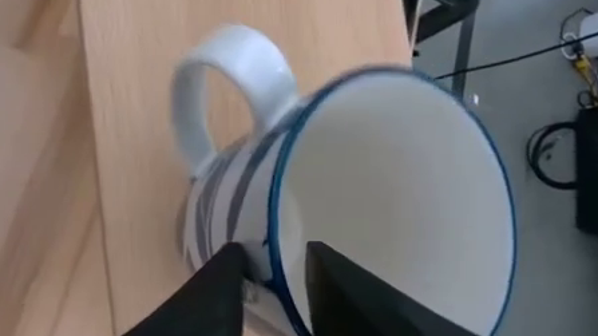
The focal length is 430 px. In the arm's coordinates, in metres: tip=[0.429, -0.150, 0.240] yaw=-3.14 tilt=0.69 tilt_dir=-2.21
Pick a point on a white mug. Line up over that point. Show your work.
White mug: at (348, 209)
Going straight down, the gripper lands at: (164, 258)
Offset right in the picture ≈ 0.044 m
Offset up in the picture ≈ 0.017 m
Picture right, in the arm's axes = (cos(yaw), sin(yaw)) = (cos(-3.14), sin(-3.14)) = (-1.000, -0.002)
Picture up, in the arm's axes = (-sin(yaw), cos(yaw)) = (0.002, -1.000)
Move = offset right * picture right + offset up * picture up = 0.044 * (-1.000, -0.002) + 0.017 * (0.002, -1.000) = (-0.044, -0.017) m
New position = tip + move = (0.429, -0.150) + (-0.044, -0.017) = (0.385, -0.167) m
Length of the move = sqrt((-0.044)^2 + (-0.017)^2) = 0.047 m
Lined up before the move (within 0.02 m)? 0.047 >= 0.02, so no
